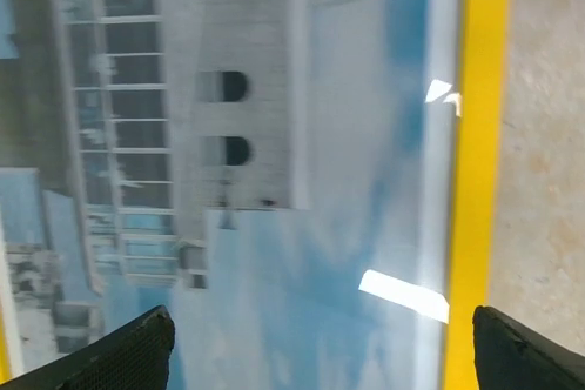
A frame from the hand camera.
Tell me how much farther the gripper must advance to line up with the yellow strip near (x=485, y=2). 23 centimetres.
Which way is the yellow strip near (x=485, y=2) from the gripper, left or right? Right.
